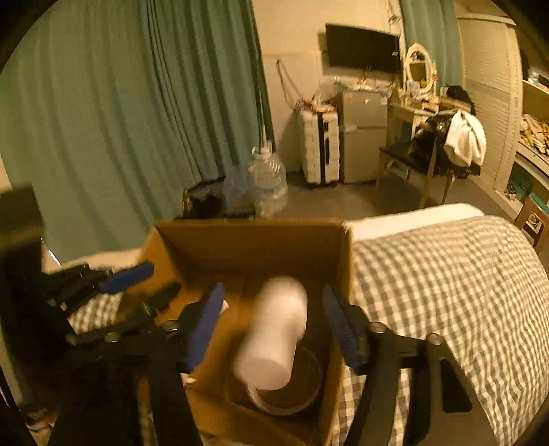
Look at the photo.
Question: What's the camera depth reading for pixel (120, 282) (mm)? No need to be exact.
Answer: ~139 mm

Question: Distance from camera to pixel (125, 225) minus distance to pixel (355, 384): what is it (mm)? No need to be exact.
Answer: ~789 mm

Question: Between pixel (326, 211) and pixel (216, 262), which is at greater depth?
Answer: pixel (326, 211)

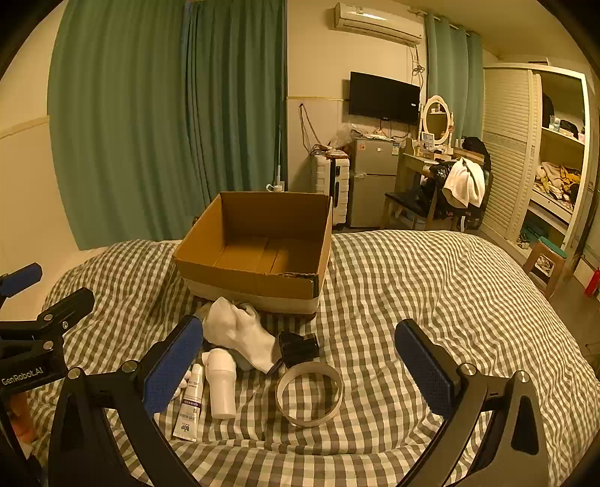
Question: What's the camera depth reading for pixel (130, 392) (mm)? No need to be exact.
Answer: ~47 mm

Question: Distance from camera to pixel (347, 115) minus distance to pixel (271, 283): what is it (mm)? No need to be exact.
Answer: ~1478 mm

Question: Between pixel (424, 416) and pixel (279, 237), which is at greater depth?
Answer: pixel (279, 237)

